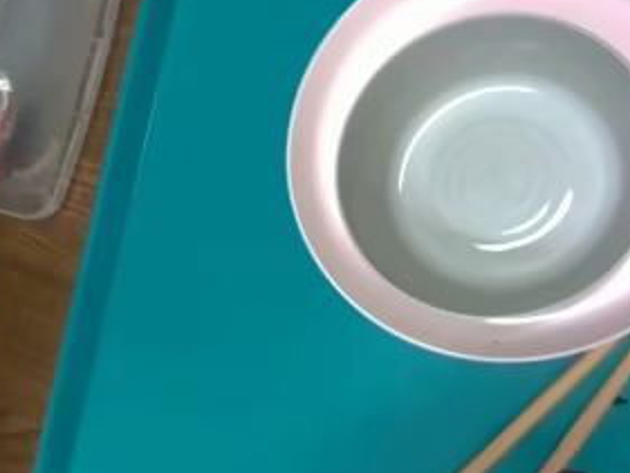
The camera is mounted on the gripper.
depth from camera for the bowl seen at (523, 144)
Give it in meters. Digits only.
0.332
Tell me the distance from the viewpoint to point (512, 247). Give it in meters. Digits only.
0.329
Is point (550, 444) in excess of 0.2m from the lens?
yes
